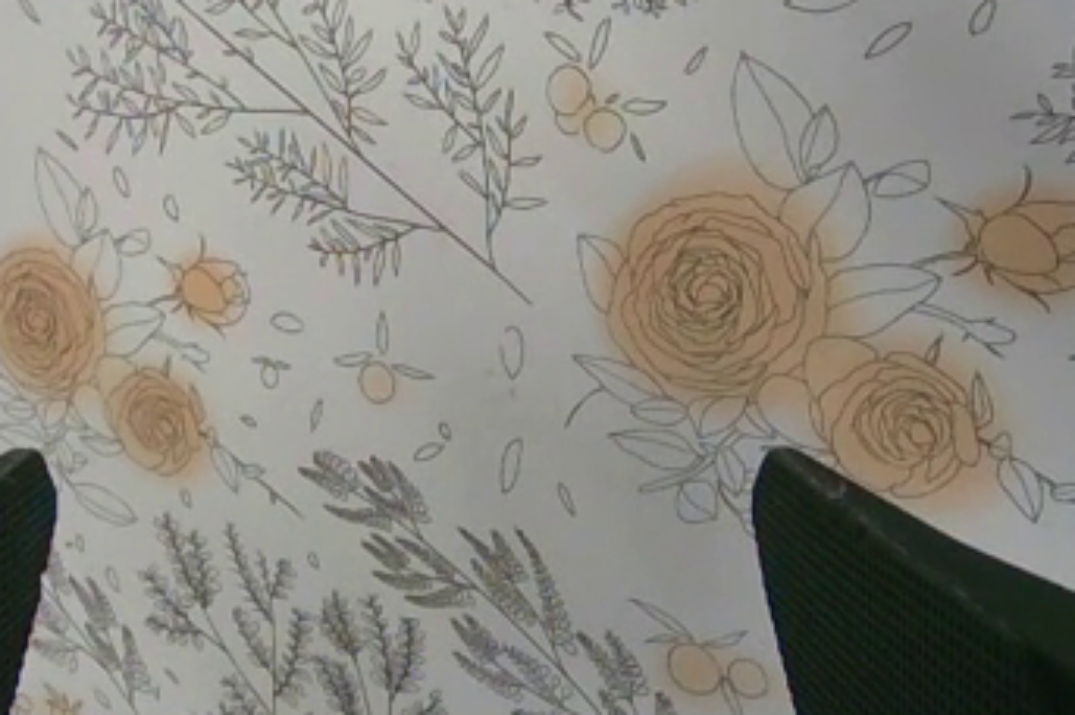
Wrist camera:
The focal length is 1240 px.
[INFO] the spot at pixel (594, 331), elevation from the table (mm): 0
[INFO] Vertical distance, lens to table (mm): 230
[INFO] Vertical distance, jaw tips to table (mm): 105
